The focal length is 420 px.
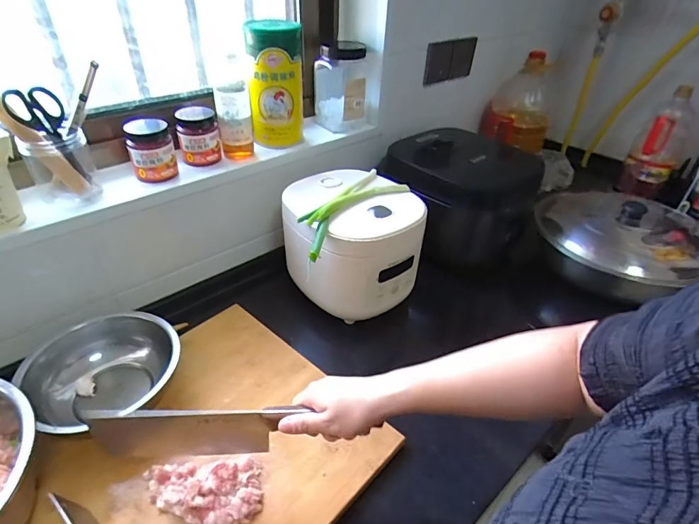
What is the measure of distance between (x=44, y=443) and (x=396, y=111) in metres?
1.176

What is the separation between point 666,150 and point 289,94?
1.013 metres

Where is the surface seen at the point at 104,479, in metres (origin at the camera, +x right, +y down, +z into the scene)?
(-0.315, 0.280, 0.518)

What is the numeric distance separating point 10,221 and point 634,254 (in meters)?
0.989

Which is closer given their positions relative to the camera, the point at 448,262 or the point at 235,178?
the point at 235,178

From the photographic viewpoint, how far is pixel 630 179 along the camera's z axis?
1145mm

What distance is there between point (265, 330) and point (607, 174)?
46.78 inches

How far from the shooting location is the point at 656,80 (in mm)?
1212

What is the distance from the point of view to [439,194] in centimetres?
78.6

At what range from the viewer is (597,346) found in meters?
0.328

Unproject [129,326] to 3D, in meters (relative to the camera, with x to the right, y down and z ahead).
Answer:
(-0.335, 0.098, 0.620)

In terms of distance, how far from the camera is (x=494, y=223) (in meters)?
0.846

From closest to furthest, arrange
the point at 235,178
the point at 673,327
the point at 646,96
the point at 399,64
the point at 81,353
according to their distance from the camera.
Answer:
the point at 673,327, the point at 81,353, the point at 235,178, the point at 399,64, the point at 646,96

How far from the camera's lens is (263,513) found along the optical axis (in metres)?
0.474

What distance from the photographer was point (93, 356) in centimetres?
59.5

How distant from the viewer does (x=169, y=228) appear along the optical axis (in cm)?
72.0

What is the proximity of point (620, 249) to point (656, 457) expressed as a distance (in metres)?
0.691

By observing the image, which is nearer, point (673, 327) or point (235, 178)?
point (673, 327)

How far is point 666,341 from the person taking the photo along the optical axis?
0.841 feet

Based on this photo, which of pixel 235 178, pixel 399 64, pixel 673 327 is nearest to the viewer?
pixel 673 327

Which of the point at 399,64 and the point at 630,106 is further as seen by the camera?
the point at 630,106

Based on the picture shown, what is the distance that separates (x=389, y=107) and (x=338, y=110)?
0.456m

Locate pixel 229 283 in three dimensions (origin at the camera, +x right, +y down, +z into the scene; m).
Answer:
(-0.242, 0.044, 0.829)
